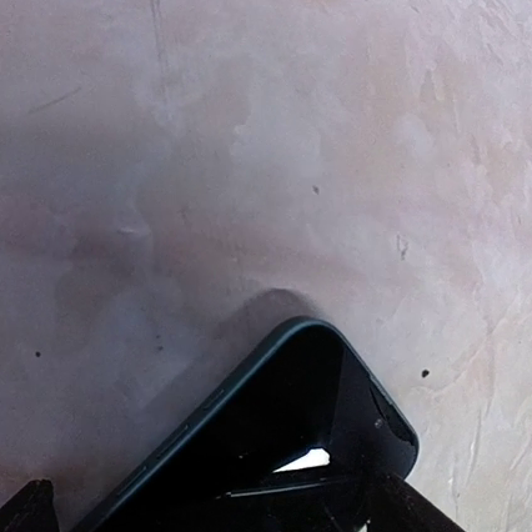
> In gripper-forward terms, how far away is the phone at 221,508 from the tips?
0.6 centimetres
